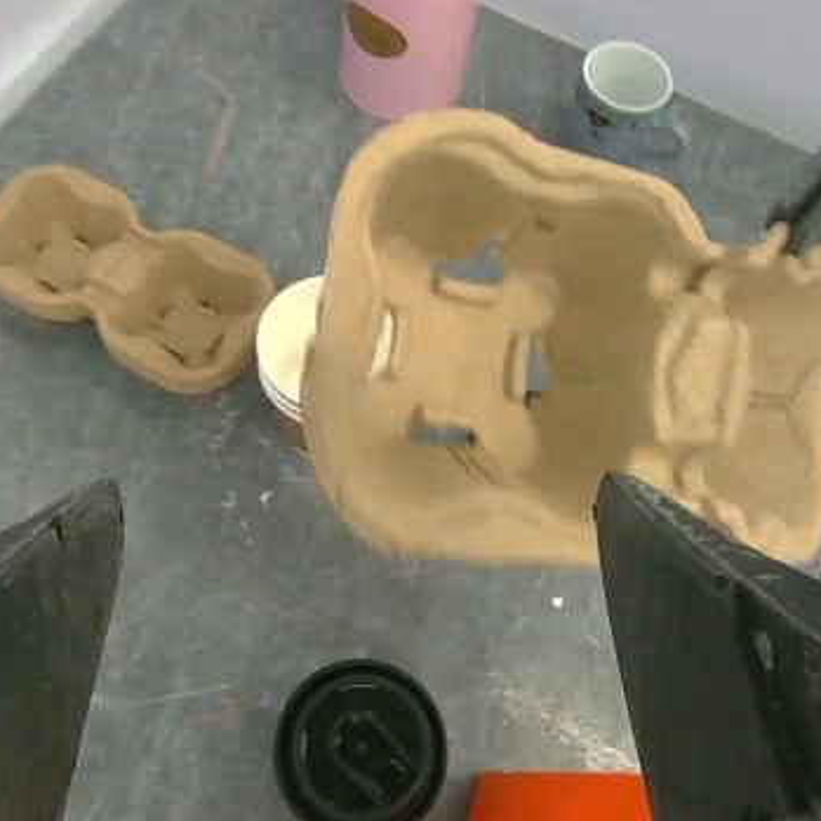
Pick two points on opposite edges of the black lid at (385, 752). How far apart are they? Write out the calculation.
Real size ≈ 8.5 cm
Endpoints: (276, 752), (445, 752)
Size in the image = 445 - 276 = 169 px
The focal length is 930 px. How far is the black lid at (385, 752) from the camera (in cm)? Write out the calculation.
Distance from the camera = focal length · real size / size in the image = 930 · 8.5 / 169 = 46.8 cm
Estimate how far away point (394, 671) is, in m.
0.479
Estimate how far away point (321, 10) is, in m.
0.823
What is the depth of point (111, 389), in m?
0.644
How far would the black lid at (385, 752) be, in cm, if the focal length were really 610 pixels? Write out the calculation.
Distance from the camera = focal length · real size / size in the image = 610 · 8.5 / 169 = 30.7 cm
